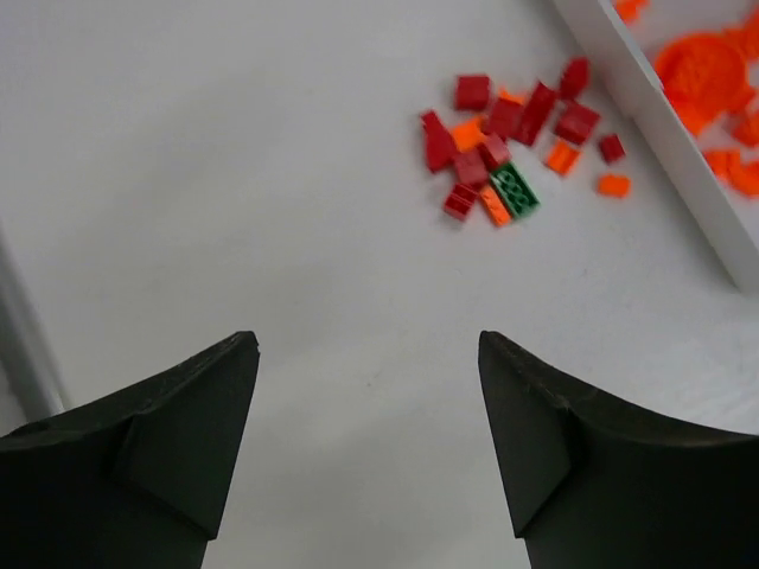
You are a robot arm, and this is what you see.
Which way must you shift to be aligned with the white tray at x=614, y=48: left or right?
For the white tray, it's right.
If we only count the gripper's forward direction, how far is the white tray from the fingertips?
Close to 17.5 centimeters.
